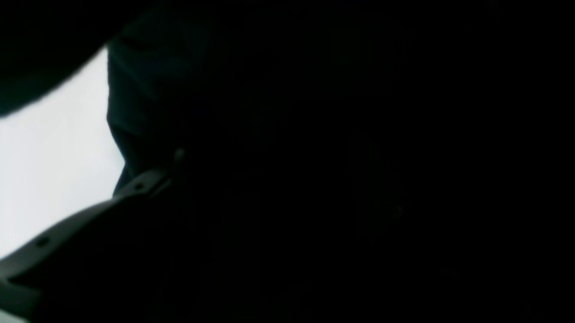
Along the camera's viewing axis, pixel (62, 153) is 13.8 cm out.
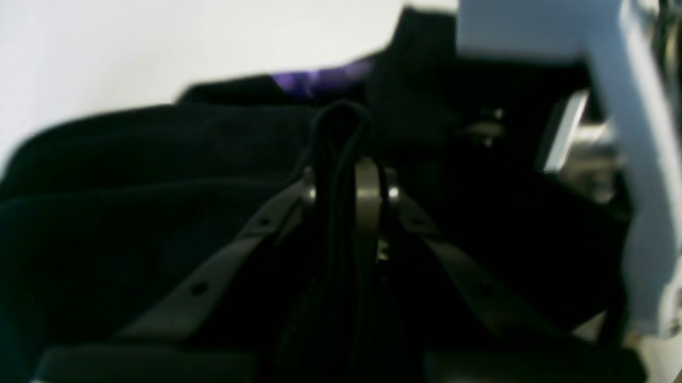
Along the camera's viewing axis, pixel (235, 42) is 19.3 cm out.
